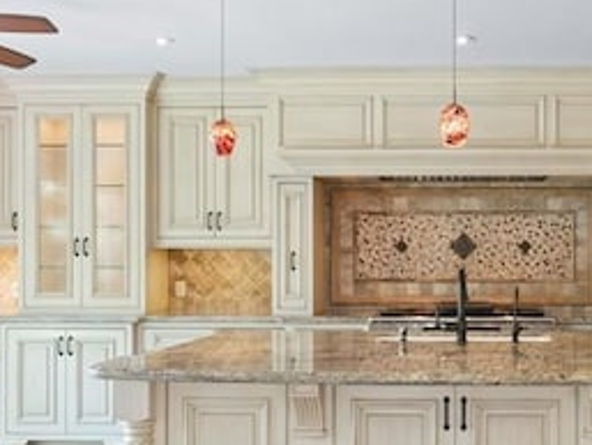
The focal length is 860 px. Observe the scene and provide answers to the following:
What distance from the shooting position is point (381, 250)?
6.44 m

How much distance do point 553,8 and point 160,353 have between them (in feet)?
8.47

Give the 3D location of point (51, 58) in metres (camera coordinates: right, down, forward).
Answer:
(-1.53, -1.05, 5.96)

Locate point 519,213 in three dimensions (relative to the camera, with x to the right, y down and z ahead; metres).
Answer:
(1.66, -0.07, 6.22)

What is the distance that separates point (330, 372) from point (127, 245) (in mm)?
3655

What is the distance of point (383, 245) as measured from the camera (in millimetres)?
6437

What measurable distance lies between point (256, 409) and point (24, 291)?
3586 millimetres

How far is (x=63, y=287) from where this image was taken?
6.49 metres

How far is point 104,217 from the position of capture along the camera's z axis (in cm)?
647

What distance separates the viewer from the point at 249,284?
22.0 ft

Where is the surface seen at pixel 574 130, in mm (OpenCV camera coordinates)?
(1858, -621, 5532)

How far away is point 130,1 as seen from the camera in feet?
15.0

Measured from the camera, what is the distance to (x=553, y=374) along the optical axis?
2.79 metres

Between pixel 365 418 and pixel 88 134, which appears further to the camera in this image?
pixel 88 134

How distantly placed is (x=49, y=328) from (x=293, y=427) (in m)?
3.41

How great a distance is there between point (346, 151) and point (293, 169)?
40 centimetres

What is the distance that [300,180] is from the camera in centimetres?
601

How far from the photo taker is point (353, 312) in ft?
20.6

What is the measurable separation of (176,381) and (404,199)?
3430 millimetres

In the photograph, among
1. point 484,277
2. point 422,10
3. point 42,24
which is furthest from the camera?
point 484,277

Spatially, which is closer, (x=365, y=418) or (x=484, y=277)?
(x=365, y=418)

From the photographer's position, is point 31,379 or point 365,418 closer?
point 365,418

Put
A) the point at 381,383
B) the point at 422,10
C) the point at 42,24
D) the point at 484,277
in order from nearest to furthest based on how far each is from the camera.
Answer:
1. the point at 381,383
2. the point at 42,24
3. the point at 422,10
4. the point at 484,277
